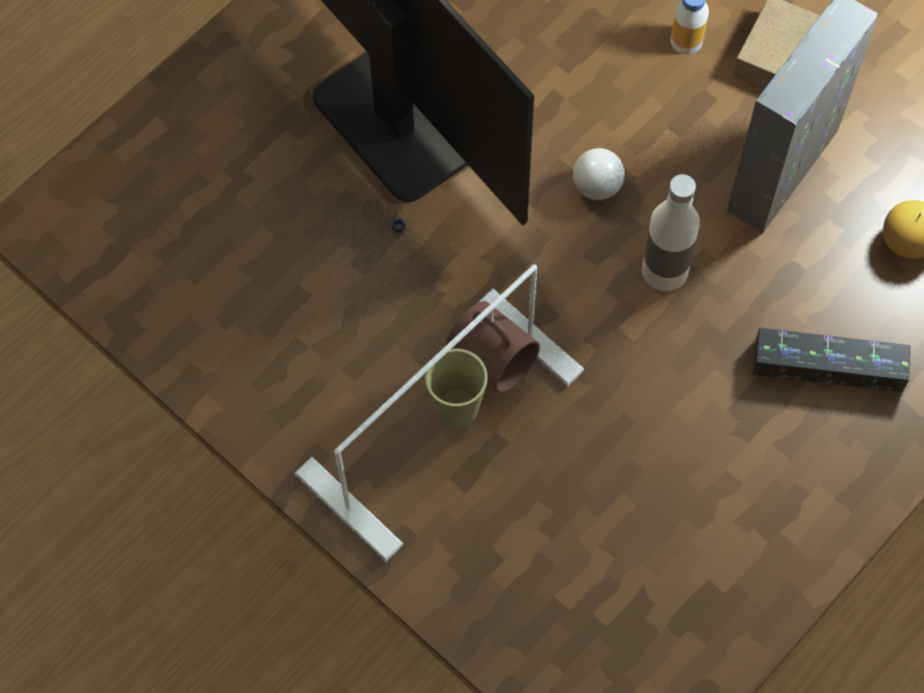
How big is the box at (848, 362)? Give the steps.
Real span ≈ 19.1 cm
Edge pixels: (754, 351), (909, 369)
Span in pixels = √((909 - 754)² + (369 - 351)²) = 156 px
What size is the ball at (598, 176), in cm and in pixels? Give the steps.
Real span ≈ 6.6 cm
Edge pixels: (598, 148), (598, 199)
Span in pixels = 199 - 148 = 51 px
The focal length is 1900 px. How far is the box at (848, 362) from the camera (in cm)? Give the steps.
Distance = focal length × real span / span in pixels = 1900 × 19.1 / 156 = 232.6 cm
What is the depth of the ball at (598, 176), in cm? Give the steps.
Distance = focal length × real span / span in pixels = 1900 × 6.6 / 51 = 245.9 cm
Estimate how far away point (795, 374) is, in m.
2.376
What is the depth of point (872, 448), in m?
2.356
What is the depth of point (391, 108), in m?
2.469
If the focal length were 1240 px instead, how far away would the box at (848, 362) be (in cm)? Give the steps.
Distance = focal length × real span / span in pixels = 1240 × 19.1 / 156 = 151.8 cm
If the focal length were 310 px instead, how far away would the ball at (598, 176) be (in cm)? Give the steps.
Distance = focal length × real span / span in pixels = 310 × 6.6 / 51 = 40.1 cm
